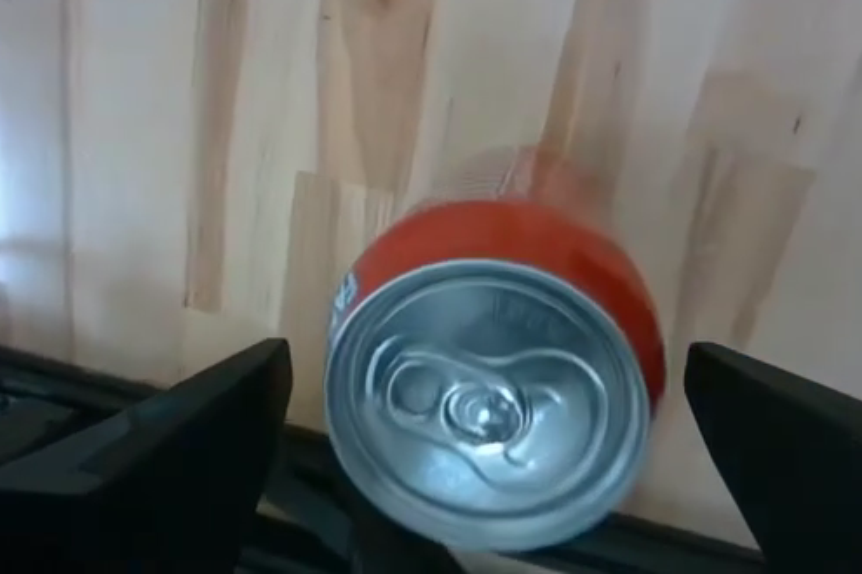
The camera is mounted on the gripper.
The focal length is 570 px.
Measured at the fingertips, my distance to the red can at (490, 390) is 2 centimeters.
